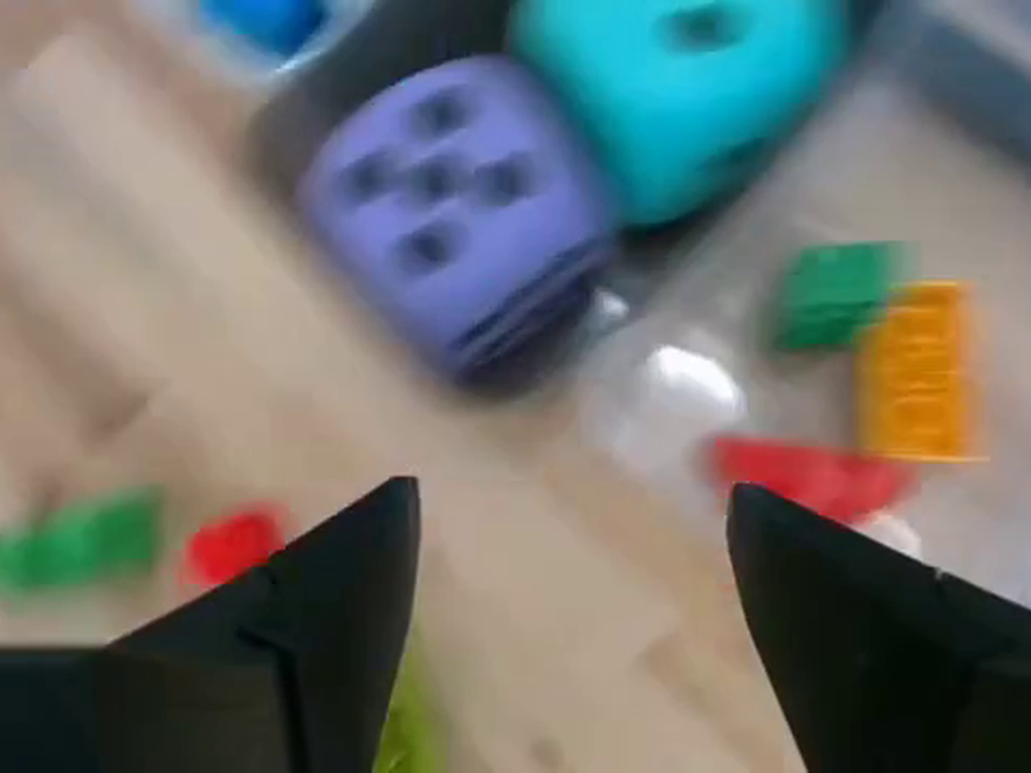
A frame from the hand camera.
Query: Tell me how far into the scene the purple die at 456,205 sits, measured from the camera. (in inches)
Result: 8.7 inches
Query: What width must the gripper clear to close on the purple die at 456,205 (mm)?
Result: 87 millimetres
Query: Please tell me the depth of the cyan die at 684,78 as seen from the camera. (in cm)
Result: 21.6 centimetres
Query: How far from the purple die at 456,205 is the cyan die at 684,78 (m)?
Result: 0.081 metres
